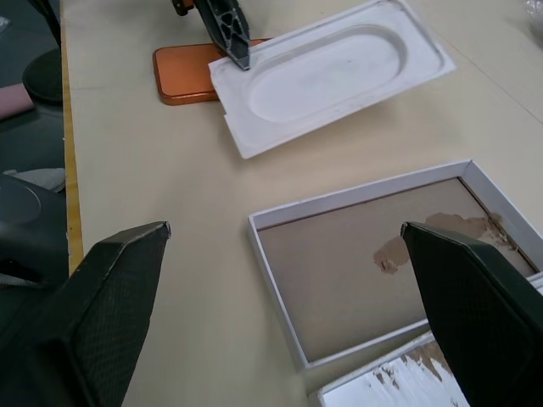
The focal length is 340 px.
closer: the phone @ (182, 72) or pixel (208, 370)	Pixel (208, 370)
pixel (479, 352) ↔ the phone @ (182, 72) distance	12 inches
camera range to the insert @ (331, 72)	10 inches
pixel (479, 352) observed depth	3 inches
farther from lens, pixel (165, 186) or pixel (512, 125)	Pixel (512, 125)
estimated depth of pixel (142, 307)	3 inches
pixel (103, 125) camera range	11 inches
